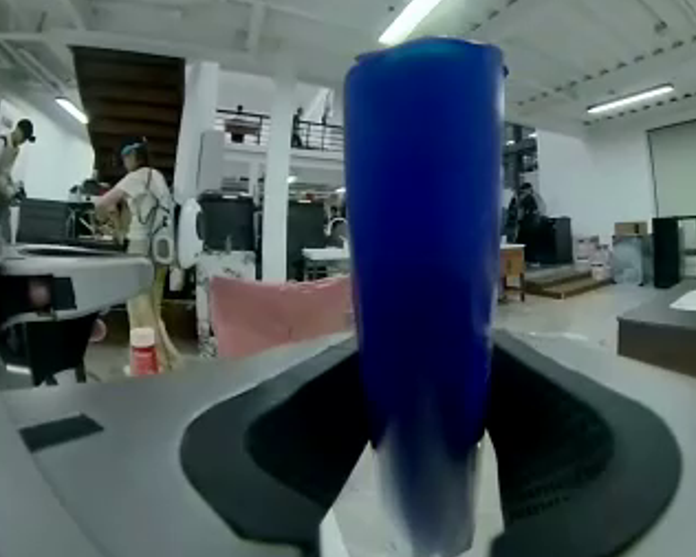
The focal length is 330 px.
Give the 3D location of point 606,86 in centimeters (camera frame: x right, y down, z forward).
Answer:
(302.7, -211.0, 269.0)

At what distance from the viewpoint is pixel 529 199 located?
505.8 centimetres

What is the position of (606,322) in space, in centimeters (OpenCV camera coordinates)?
(254.0, 62.8, 286.0)

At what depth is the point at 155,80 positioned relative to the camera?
3.239 m

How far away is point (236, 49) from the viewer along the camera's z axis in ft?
9.158

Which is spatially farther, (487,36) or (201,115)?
(201,115)

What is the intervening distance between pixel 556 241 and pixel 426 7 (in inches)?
181.41

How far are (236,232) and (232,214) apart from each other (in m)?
0.176

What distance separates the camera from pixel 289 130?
3107 millimetres

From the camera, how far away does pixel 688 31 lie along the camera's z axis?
1.444 m

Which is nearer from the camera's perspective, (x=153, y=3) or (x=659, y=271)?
(x=153, y=3)

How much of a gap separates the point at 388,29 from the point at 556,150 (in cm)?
428.7

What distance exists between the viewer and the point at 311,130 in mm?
7400

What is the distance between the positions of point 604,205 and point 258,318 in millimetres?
5218

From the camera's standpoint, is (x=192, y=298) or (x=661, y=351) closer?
(x=661, y=351)

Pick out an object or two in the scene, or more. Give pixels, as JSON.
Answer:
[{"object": "blue bottle", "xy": [423, 245]}]

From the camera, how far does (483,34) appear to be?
2176 mm

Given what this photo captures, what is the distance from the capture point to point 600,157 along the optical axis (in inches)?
157.48
